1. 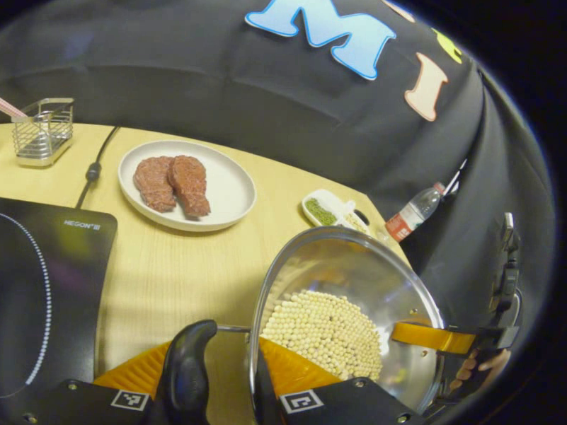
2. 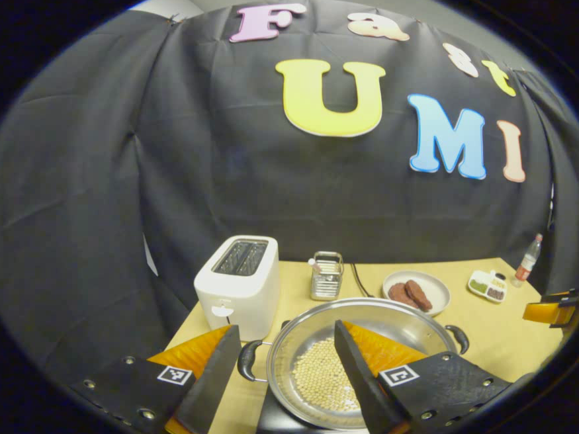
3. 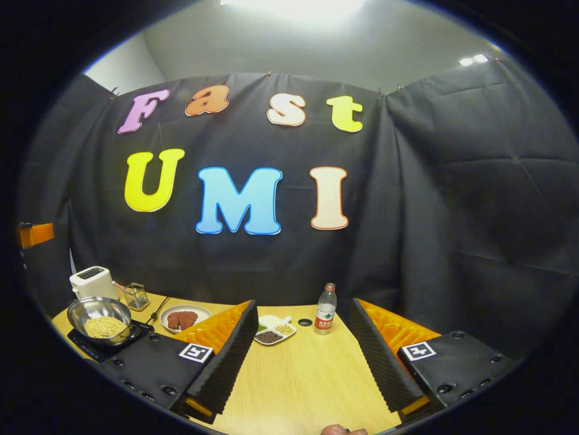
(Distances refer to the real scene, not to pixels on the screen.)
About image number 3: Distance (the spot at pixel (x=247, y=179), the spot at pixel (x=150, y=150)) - 53.4 cm
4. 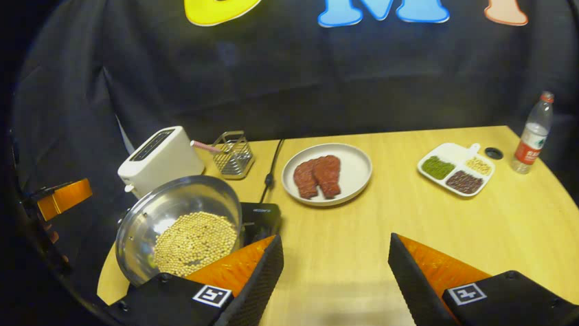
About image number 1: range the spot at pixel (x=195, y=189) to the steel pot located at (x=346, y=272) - 24.3 cm
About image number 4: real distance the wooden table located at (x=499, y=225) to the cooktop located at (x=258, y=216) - 44.6 cm
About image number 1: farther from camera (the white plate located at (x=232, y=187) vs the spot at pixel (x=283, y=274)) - the white plate located at (x=232, y=187)
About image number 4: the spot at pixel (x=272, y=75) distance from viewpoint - 59.7 cm
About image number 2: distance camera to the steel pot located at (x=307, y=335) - 30.1 cm
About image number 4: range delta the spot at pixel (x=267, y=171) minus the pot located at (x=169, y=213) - 18.7 cm
